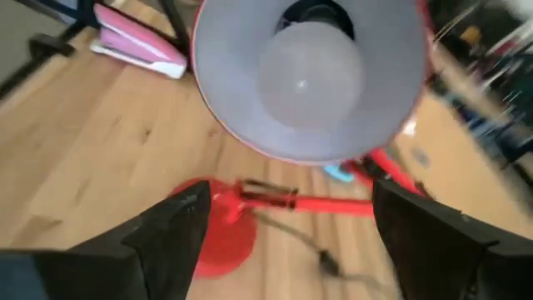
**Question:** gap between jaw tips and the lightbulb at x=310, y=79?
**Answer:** 63 mm

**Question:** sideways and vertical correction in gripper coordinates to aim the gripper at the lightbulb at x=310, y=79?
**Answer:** right by 12 mm, up by 42 mm

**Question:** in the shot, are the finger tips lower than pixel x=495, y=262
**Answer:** no

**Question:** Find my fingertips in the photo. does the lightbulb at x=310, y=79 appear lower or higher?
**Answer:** higher

